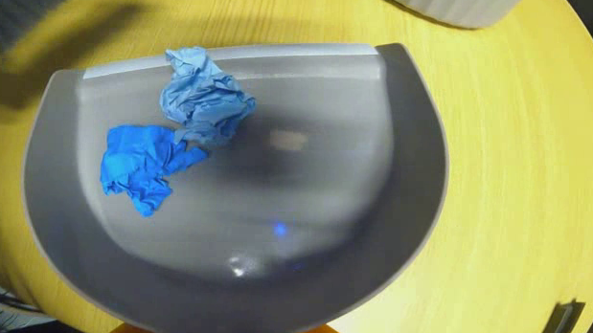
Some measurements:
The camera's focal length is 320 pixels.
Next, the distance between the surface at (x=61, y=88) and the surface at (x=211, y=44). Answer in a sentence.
The real-world distance between the surface at (x=61, y=88) and the surface at (x=211, y=44) is approximately 4.1 inches.
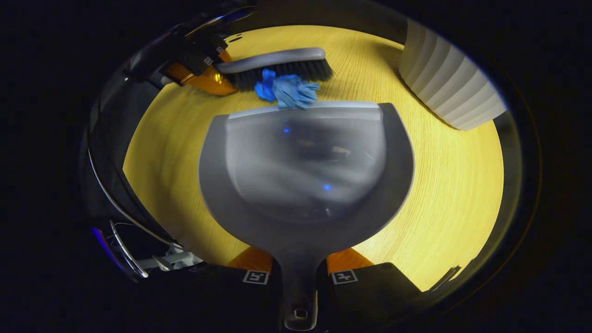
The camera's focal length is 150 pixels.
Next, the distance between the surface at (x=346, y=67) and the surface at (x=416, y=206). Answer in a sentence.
The real-world distance between the surface at (x=346, y=67) and the surface at (x=416, y=206) is approximately 9.7 inches.
